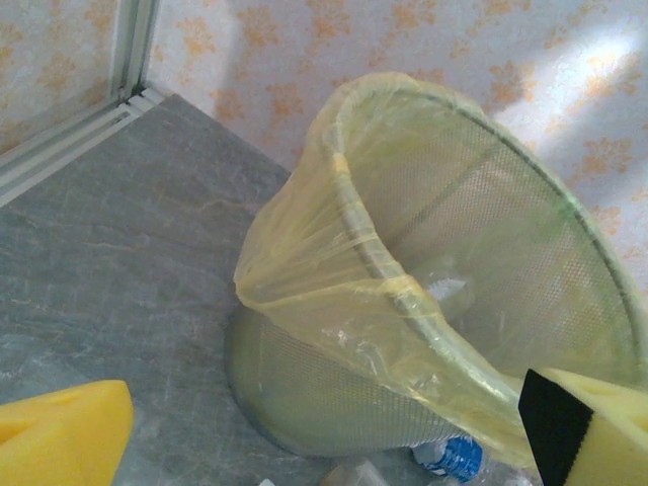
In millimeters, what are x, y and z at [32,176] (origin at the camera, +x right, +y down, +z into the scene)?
(-306, -72, 422)

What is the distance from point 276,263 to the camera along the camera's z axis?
0.212 meters

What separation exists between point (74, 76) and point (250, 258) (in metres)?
0.439

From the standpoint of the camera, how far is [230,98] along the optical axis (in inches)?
22.55

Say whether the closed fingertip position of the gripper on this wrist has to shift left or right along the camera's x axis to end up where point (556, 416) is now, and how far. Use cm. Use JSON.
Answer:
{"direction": "right", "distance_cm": 4.7}

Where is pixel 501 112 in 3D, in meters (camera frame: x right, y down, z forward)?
(0.216, -0.155, 0.468)

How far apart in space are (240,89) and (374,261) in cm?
46.0

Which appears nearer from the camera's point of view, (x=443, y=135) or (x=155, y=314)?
(x=443, y=135)

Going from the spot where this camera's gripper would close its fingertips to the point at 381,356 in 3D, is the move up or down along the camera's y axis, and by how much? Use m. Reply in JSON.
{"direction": "down", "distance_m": 0.020}

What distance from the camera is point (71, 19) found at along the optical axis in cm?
43.9

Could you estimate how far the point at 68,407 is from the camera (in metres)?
0.076

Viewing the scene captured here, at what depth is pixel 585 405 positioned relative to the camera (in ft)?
0.233

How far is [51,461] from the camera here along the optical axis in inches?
2.73

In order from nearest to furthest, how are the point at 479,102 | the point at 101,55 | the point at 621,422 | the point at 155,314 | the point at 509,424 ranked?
the point at 621,422
the point at 509,424
the point at 155,314
the point at 479,102
the point at 101,55

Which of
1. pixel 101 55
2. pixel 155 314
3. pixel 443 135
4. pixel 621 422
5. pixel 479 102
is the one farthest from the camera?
pixel 101 55

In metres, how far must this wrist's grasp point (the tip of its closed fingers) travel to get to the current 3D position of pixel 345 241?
0.104

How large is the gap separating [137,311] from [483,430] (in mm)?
331

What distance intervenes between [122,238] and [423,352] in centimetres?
36.5

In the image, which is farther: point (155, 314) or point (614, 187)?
point (614, 187)

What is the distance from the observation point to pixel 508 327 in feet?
1.210

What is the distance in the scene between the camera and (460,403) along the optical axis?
190 mm

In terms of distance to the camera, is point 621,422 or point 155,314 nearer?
point 621,422

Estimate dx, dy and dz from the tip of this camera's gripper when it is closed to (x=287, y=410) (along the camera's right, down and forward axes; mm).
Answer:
(-28, 103, 235)

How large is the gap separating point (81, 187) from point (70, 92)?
162 millimetres

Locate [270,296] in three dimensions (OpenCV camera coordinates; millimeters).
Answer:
(-25, 27, 208)

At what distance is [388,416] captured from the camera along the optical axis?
0.253 m

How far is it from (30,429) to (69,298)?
0.357m
